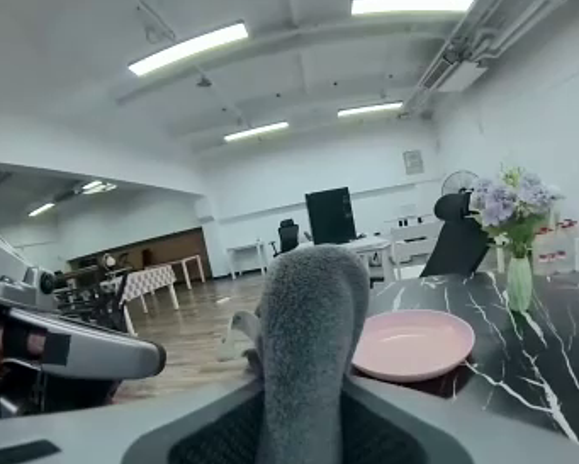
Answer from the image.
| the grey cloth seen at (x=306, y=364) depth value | 8.3 cm |
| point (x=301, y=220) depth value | 580.8 cm |
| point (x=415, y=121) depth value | 541.0 cm |
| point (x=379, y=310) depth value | 66.2 cm |
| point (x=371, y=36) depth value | 292.9 cm |
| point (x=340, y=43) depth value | 313.0 cm |
